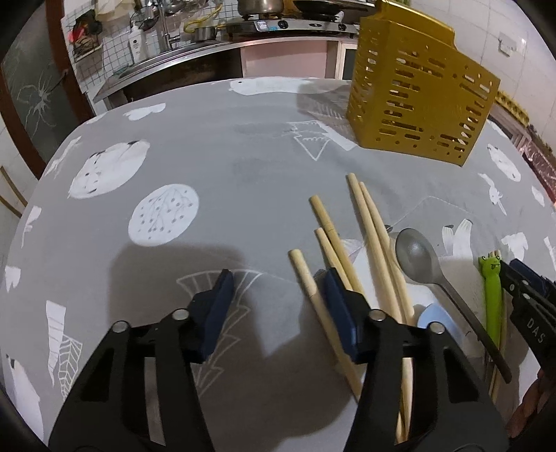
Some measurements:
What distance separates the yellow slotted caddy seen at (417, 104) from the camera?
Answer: The camera is separated from the yellow slotted caddy seen at (417, 104) by 14.5 cm.
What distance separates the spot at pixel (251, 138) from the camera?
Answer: The camera is separated from the spot at pixel (251, 138) by 19.5 cm.
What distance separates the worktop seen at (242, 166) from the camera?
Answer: The camera is separated from the worktop seen at (242, 166) by 17.4 cm.
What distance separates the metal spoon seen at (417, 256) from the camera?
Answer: The camera is separated from the metal spoon seen at (417, 256) by 11.6 cm.
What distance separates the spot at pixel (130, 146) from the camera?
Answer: The camera is separated from the spot at pixel (130, 146) by 20.1 cm.
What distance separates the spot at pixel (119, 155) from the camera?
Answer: The camera is separated from the spot at pixel (119, 155) by 19.3 cm.
